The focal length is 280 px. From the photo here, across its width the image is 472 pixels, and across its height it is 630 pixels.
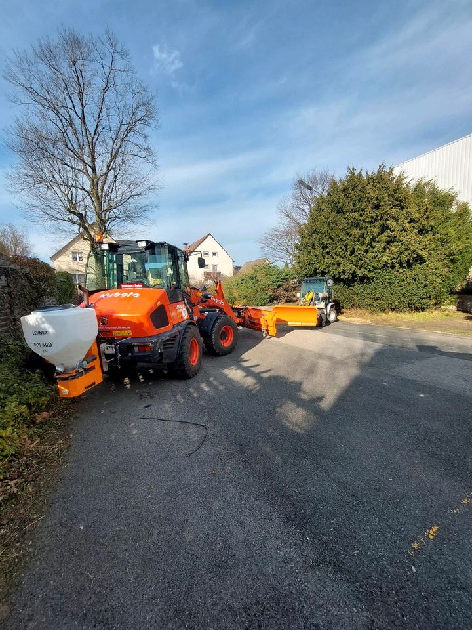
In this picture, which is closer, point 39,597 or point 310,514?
point 39,597

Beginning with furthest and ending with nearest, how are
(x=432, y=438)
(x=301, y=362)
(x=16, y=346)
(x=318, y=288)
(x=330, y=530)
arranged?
(x=318, y=288) → (x=301, y=362) → (x=16, y=346) → (x=432, y=438) → (x=330, y=530)

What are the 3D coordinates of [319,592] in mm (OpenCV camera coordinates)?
(477, 1586, 1610)

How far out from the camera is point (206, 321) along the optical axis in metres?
6.73

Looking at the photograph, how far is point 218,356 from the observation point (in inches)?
271

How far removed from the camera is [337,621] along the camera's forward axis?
147cm

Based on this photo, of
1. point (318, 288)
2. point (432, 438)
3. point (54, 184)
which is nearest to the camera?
point (432, 438)

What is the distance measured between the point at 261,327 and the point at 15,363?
20.5 feet

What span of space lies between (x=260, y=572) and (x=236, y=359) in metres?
4.90

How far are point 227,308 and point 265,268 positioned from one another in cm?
1439

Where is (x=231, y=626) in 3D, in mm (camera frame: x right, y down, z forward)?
(-26, 1614, 1463)

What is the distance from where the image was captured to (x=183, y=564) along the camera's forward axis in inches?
70.9

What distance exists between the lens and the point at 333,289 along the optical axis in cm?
1567

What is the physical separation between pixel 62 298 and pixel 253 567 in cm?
1051

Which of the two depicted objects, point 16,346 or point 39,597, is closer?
point 39,597

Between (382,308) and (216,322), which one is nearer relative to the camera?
(216,322)

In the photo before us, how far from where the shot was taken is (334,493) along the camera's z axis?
2352 mm

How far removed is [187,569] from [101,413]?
9.25 feet

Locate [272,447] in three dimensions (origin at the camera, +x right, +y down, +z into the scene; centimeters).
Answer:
(39, 143, 304)

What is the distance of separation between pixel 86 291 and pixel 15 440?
2318 millimetres

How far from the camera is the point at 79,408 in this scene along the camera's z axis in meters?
4.23

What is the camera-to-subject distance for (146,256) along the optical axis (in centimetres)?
544

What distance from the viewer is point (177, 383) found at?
5059 millimetres
